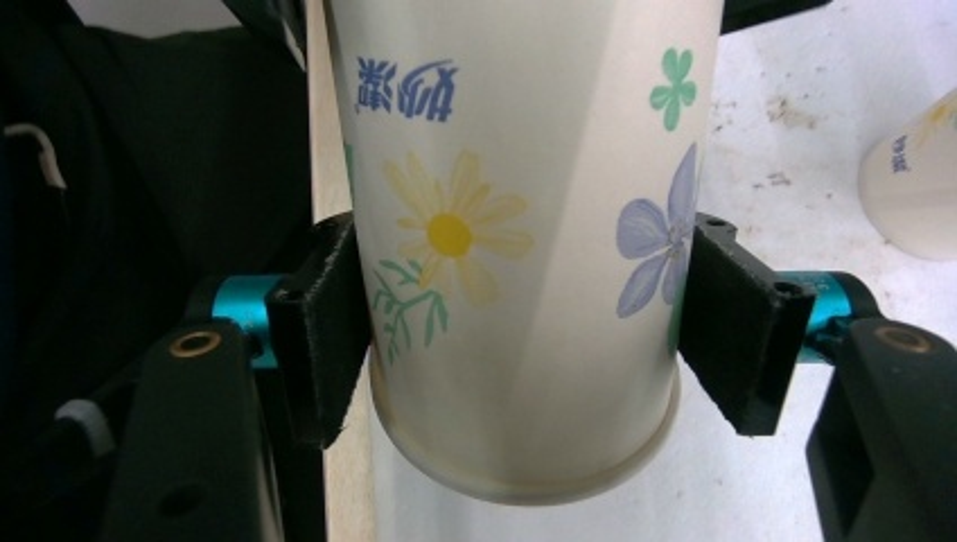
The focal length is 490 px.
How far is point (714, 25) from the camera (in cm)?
7.0
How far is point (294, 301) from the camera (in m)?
0.075
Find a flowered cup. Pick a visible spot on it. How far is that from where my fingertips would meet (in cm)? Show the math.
Where the fingertips would meet: pixel (516, 299), depth: about 11.2 cm
Flowered cup: pixel (522, 107), depth: about 6.3 cm
Ahead = object depth - fingertip depth = 6.3 - 11.2 = -4.9 cm
Right of the fingertips: about -0.3 cm
Down from the fingertips: about -2.8 cm
Total distance = sqrt(ahead^2 + right^2 + down^2) = sqrt((-4.9)^2 + (-0.3)^2 + (-2.8)^2) = 5.7 cm
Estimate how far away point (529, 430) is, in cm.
8.2
